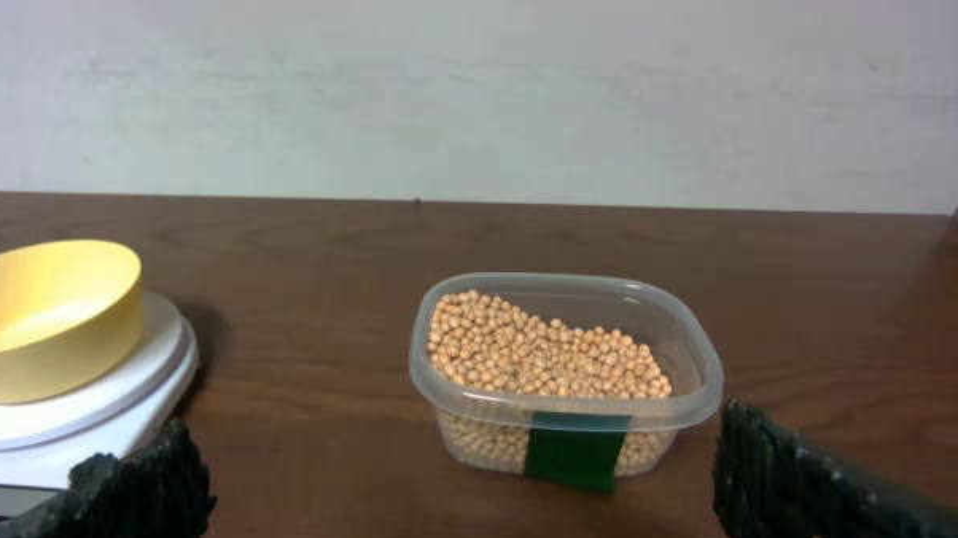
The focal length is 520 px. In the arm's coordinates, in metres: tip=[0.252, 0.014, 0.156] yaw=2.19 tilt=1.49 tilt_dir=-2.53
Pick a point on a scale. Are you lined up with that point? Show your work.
Scale: at (11, 446)
Spot straight below the gripper: below the image
Error right in the image ≈ -0.226 m
Error up in the image ≈ 0.126 m
Image right, in the arm's axes = (cos(yaw), sin(yaw)) = (cos(2.19), sin(2.19)) = (-0.580, 0.814)
Image up, in the arm's axes = (-sin(yaw), cos(yaw)) = (-0.814, -0.580)
Move = error right × image right + error up × image up = -0.226 × (-0.580, 0.814) + 0.126 × (-0.814, -0.580) = (0.029, -0.257) m
Target = tip + move = (0.252, 0.014) + (0.029, -0.257) = (0.281, -0.243) m
Length of the move = √(0.029² + (-0.257)²) = 0.259 m
Lined up (within 0.02 m)? 0.259 ≥ 0.02, so no
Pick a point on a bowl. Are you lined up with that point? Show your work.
Bowl: at (40, 304)
Spot straight below the gripper: below the image
Error right in the image ≈ -0.265 m
Error up in the image ≈ 0.218 m
Image right, in the arm's axes = (cos(yaw), sin(yaw)) = (cos(2.19), sin(2.19)) = (-0.580, 0.814)
Image up, in the arm's axes = (-sin(yaw), cos(yaw)) = (-0.814, -0.580)
Move = error right × image right + error up × image up = -0.265 × (-0.580, 0.814) + 0.218 × (-0.814, -0.580) = (-0.024, -0.342) m
Target = tip + move = (0.252, 0.014) + (-0.024, -0.342) = (0.228, -0.328) m
Length of the move = √((-0.024)² + (-0.342)²) = 0.343 m
Lined up (within 0.02 m)? 0.343 ≥ 0.02, so no
